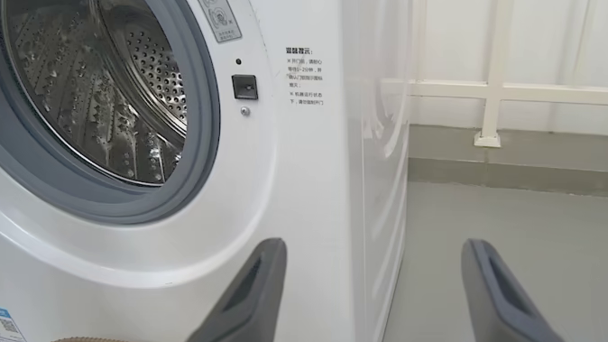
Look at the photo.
Distance (the spot at pixel (160,229), the spot at pixel (438,51)) (mm) = 898
Distance (the spot at pixel (283,20), the spot at pixel (549,198)) (mm) = 955
Distance (the spot at pixel (432,8), the spot at pixel (549,158)) (mm) = 489
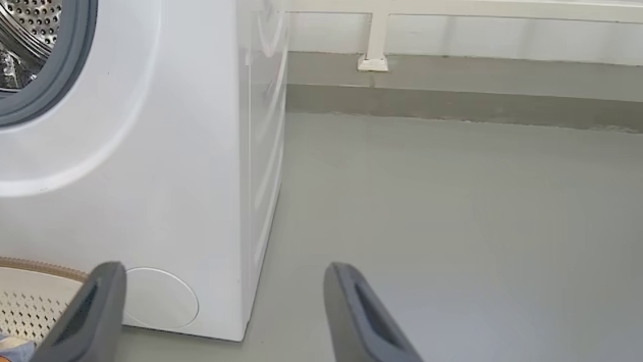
Distance (the spot at pixel (454,123), the white railing at pixel (473,8)) (mm) = 249
Distance (the spot at pixel (484,86), the spot at pixel (601,7)) (mm) = 265
Distance (the spot at pixel (618,163), the spot at pixel (433,250)) (mm) = 503
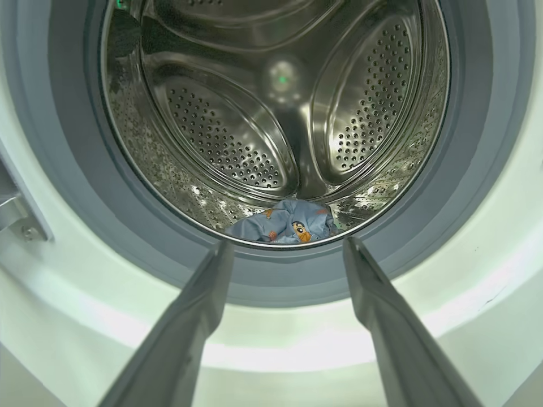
Distance (the spot at pixel (393,29), the open drum at pixel (217,141)) (mm) = 355
Distance (the spot at pixel (100,147), the spot at pixel (512,107)) (mm) = 287
Distance (the spot at pixel (19,220), the spot at pixel (469,44)) (mm) = 326
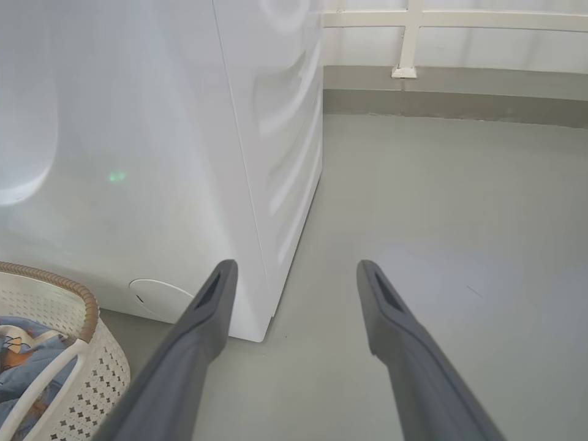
Distance (the spot at pixel (192,354), the basket at pixel (18,270)) (mm) = 407
Distance (the spot at pixel (248,48), the white washing machine at pixel (140,154)) (mm) = 110
Distance (the spot at pixel (480,356), the spot at pixel (40,66)) (mm) = 505
